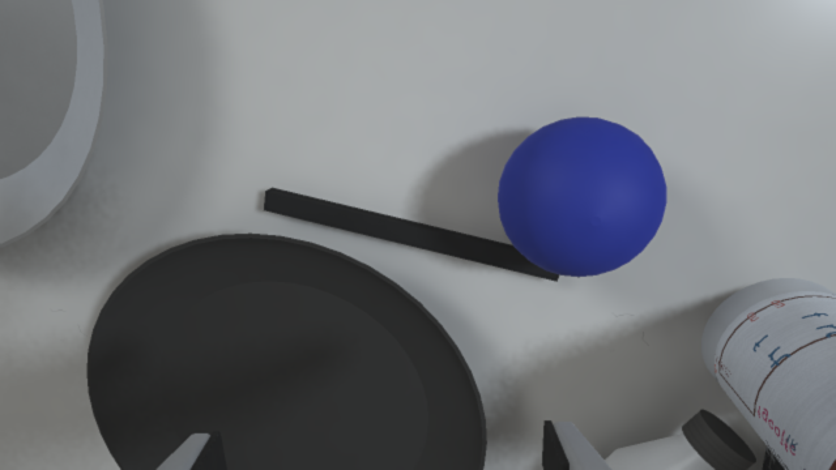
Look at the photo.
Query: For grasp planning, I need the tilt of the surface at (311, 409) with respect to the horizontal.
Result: around 0°
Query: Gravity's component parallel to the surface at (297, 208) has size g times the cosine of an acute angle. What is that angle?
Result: around 90°
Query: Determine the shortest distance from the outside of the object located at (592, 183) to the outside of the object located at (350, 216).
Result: around 1.2 cm
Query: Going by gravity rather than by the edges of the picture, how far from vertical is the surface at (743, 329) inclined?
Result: around 0°
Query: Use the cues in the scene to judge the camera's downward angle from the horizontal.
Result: around 70°
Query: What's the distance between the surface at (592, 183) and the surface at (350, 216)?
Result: around 12.2 cm
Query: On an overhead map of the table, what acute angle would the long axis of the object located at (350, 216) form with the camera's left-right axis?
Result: around 12°
